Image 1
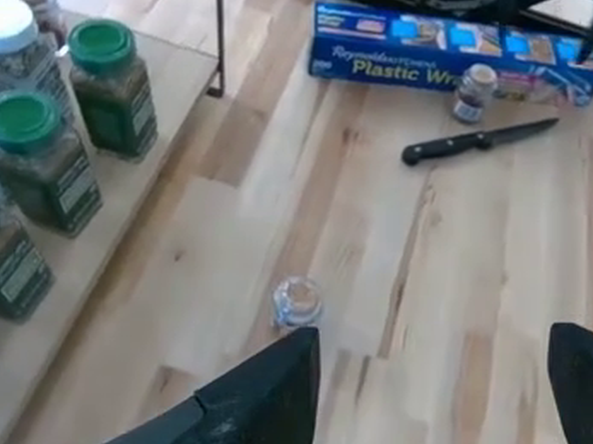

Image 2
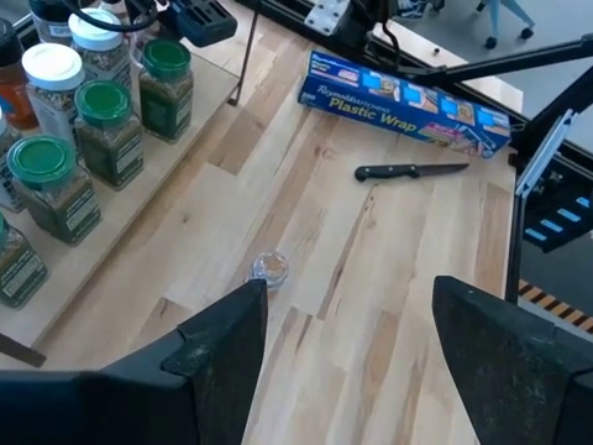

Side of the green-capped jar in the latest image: left.
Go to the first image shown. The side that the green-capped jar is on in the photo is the left.
